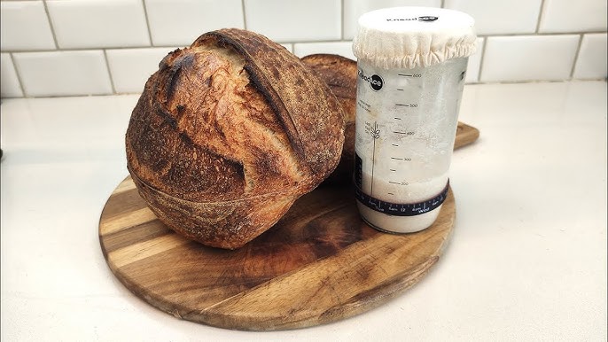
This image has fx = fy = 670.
1. Quick one: the crusty bread loaf at (230, 137) nearer the lens than the spot at pixel (505, 139)? Reply YES or NO.
YES
2. What's the camera's distance to the plastic measuring jar, in cm? Just the number.
50.9
3. Where along the depth axis is the spot at pixel (146, 225), counting from the camera, in cm? Just the number.
57.7
4. depth of the spot at pixel (194, 275)
Give it in cm. Just the number.
52.3
5. How far back from the lens is the spot at pixel (487, 285), in cm? Just the number.
52.8
